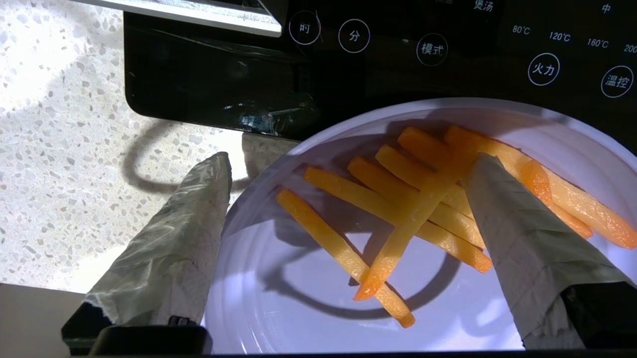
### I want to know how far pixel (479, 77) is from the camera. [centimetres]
12.8 centimeters

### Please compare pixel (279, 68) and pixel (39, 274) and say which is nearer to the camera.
pixel (279, 68)

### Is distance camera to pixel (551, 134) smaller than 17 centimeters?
yes

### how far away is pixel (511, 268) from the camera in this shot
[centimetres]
9.3 centimeters

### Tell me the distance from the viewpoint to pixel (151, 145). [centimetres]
14.5 centimeters

